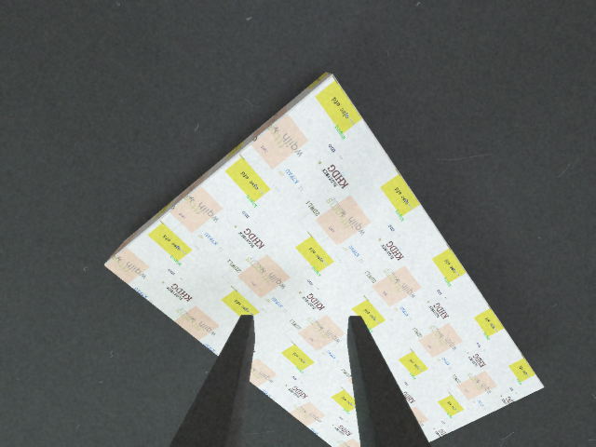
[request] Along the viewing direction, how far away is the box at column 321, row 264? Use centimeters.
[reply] 18.9
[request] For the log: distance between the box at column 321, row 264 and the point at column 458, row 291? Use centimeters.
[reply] 8.4
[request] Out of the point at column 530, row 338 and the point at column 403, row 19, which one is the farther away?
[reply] point at column 530, row 338
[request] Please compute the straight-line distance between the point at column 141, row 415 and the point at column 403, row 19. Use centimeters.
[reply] 33.2
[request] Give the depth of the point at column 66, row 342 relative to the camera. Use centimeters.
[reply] 24.2
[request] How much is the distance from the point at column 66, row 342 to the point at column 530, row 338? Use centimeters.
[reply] 34.1
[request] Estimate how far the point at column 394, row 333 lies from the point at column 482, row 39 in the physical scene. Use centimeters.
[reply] 16.9
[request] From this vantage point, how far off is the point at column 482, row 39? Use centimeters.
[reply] 17.0
